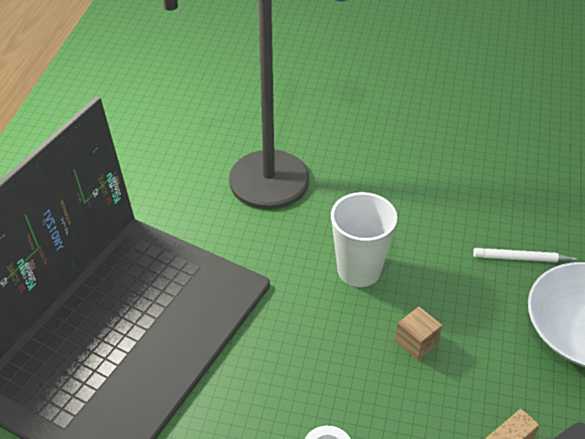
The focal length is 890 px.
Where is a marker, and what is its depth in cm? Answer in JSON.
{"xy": [520, 255], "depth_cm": 113.2}
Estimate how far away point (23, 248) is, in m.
0.998
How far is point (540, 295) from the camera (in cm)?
107.0
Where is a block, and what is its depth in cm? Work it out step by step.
Position in the image: (418, 333)
Edges: (402, 319), (433, 346)
Apparent span = √((433 - 402)² + (346 - 319)²) = 41 px
Actual span ≈ 4.9 cm
Distance from the camera = focal length × actual span / apparent span = 890 × 4.9 / 41 = 106.4 cm
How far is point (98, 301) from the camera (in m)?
1.077
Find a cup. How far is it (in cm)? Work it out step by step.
Position in the image: (362, 222)
Edges: (363, 193), (363, 285)
Apparent span = 285 - 193 = 92 px
Actual span ≈ 11.5 cm
Distance from the camera = focal length × actual span / apparent span = 890 × 11.5 / 92 = 111.2 cm
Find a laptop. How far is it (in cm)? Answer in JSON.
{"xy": [101, 297], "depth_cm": 108.0}
